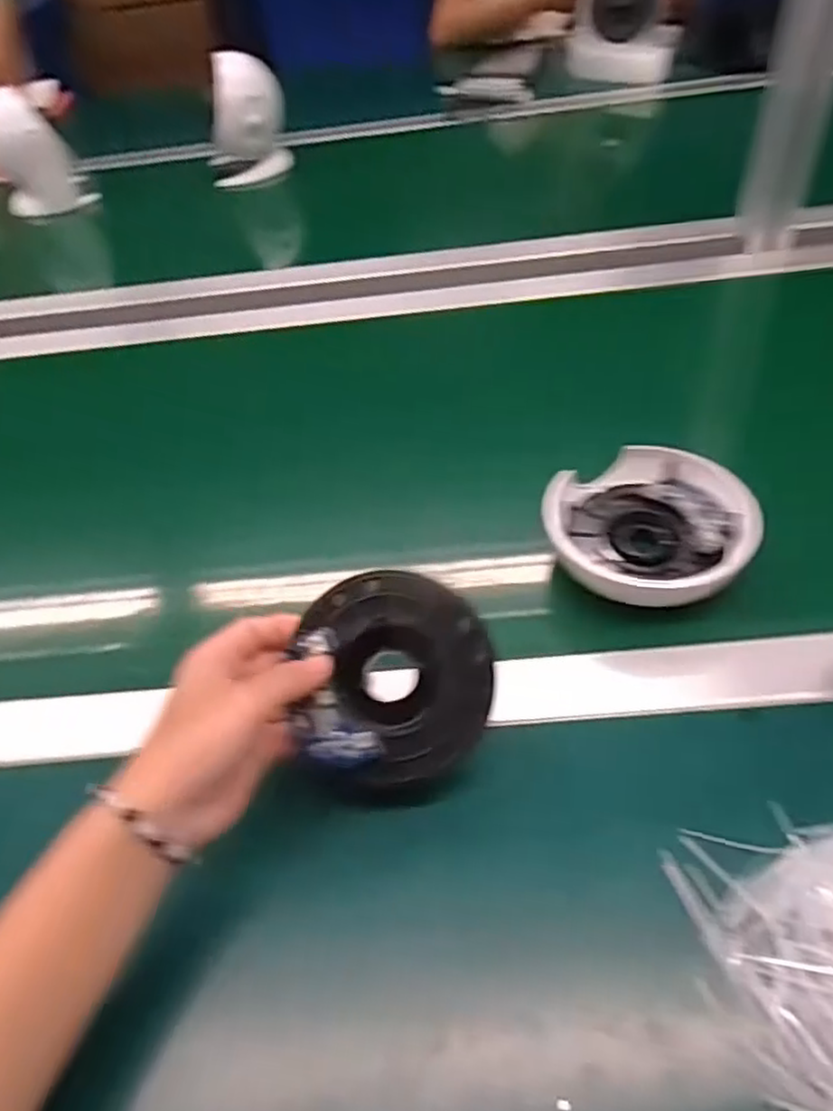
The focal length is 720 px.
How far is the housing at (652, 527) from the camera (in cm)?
44.7
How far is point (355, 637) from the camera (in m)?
0.341
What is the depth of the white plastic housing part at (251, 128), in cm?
93.2
